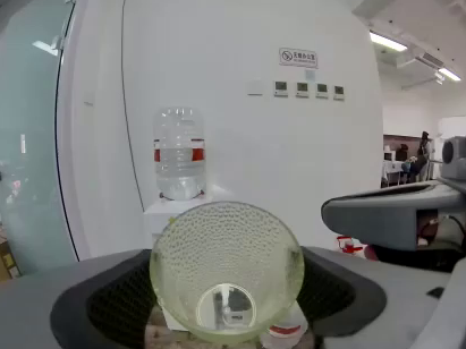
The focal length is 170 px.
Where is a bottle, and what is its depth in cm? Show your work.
Position in the image: (177, 126)
Opposite edges: (179, 107), (179, 199)
Span in pixels = 199 − 107 = 92 px
Actual span ≈ 44.4 cm
Distance from the camera = focal length × actual span ÷ span in pixels = 170 × 44.4 ÷ 92 = 82.0 cm
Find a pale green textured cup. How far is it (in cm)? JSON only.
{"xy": [226, 265], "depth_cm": 10.3}
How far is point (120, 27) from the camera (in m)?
0.898
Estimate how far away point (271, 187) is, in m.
1.040
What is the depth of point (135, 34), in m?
0.915
